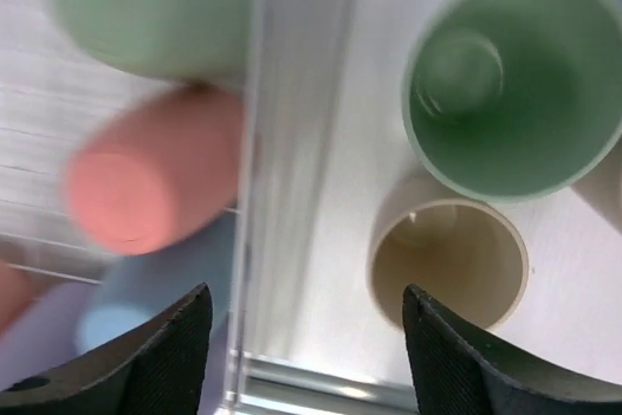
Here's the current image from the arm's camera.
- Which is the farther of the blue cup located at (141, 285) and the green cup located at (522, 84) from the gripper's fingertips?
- the green cup
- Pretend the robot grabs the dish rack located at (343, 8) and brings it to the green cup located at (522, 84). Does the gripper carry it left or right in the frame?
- right
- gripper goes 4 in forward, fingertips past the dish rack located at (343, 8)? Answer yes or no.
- no
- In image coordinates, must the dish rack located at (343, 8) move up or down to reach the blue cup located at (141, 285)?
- down
